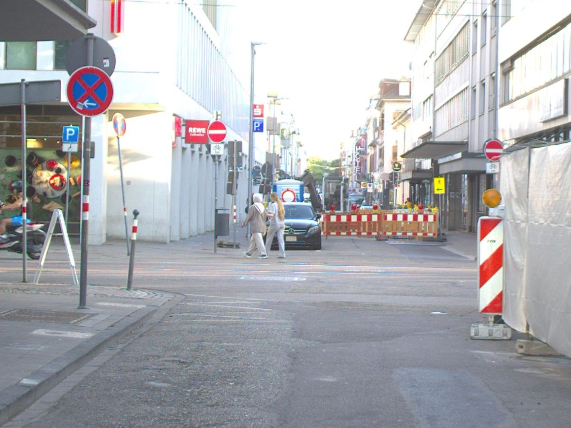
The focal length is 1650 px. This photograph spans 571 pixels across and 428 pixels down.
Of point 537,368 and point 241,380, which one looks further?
point 537,368

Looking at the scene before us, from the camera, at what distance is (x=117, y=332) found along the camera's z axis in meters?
17.3

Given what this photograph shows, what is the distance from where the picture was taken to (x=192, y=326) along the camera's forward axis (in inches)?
744

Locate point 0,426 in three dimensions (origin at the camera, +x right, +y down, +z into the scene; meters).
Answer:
(-1.81, 1.34, 10.52)

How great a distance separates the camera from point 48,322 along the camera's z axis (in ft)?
58.1

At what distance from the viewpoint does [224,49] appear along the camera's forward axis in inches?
2585

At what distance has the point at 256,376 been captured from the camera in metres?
13.6

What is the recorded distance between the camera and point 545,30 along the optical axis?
175 ft

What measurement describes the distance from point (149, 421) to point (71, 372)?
99.7 inches

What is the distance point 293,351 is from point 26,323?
10.8 feet

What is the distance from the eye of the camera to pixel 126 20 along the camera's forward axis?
1710 inches

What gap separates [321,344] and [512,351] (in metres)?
1.94

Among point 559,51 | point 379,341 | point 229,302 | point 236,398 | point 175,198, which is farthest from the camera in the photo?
point 559,51

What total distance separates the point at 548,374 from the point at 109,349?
13.9 ft

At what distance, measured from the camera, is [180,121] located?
4782 centimetres

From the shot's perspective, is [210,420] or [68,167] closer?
[210,420]

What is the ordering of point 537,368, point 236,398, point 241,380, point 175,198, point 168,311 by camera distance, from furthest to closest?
point 175,198 → point 168,311 → point 537,368 → point 241,380 → point 236,398

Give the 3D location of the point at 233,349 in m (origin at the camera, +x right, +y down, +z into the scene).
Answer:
(-0.51, 1.31, 16.10)

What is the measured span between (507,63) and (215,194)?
13.3m

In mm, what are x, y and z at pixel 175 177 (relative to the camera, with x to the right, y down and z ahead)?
(-3202, -1049, 47857)

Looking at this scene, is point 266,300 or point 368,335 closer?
point 368,335

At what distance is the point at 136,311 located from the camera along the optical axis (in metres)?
20.1

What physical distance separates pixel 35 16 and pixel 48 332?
487 cm
